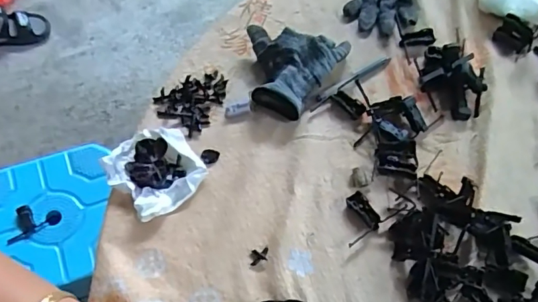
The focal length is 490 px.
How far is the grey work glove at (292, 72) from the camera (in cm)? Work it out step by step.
Opposite edges: (252, 49), (350, 49)
True span ≈ 12.4 cm
Apparent span = 350 − 252 = 98 px
Distance = focal length × true span ÷ apparent span = 490 × 12.4 ÷ 98 = 62.0 cm
